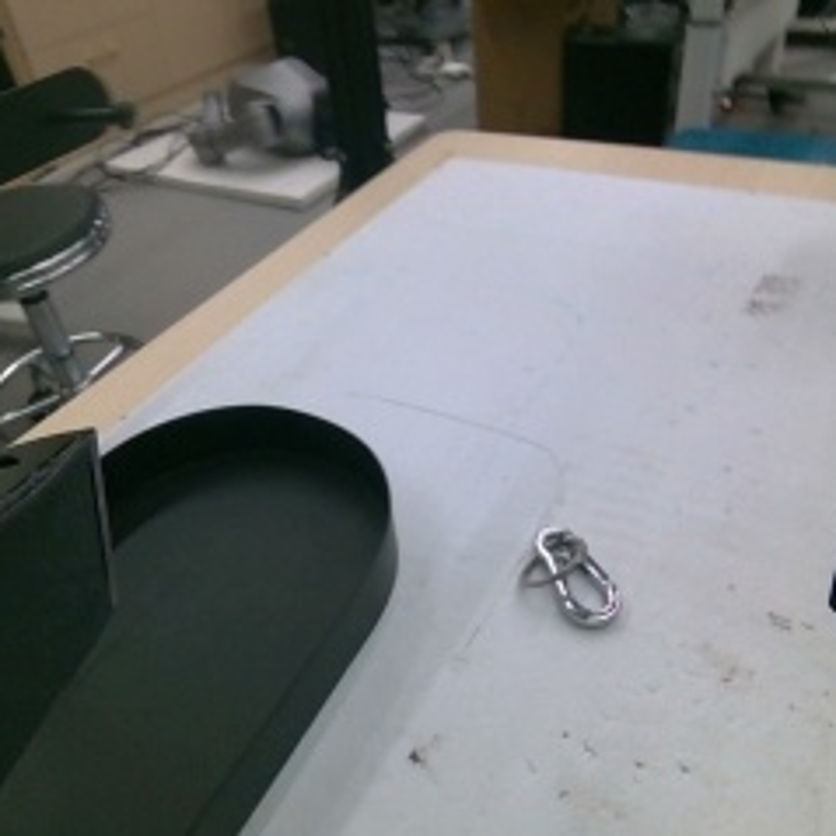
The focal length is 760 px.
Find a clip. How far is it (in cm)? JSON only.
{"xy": [575, 578], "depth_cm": 30.7}
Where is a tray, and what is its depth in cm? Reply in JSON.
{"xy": [232, 578], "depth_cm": 32.8}
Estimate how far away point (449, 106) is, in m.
2.715
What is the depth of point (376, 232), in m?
0.572
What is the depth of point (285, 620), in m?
0.308
